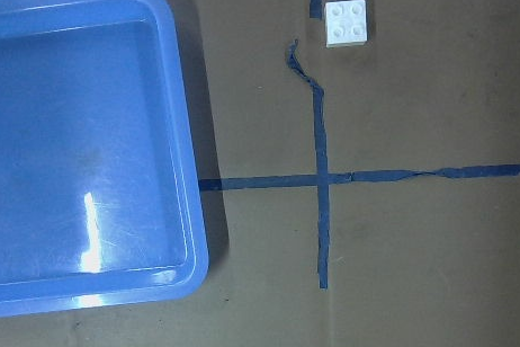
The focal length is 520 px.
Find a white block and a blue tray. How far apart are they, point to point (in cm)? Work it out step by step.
White block: at (346, 25), depth ~ 42.3 cm
Blue tray: at (61, 196), depth ~ 47.9 cm
Offset in the image plane ~ 28.7 cm
Depth offset = 47.9 - 42.3 = 5.6 cm
Straight-line distance = sqrt(offset in the image plane**2 + depth offset**2) = sqrt(28.7**2 + 5.6**2) = 29.2 cm
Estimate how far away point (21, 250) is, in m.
0.49
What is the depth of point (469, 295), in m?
0.49
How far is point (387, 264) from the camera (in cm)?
48.5
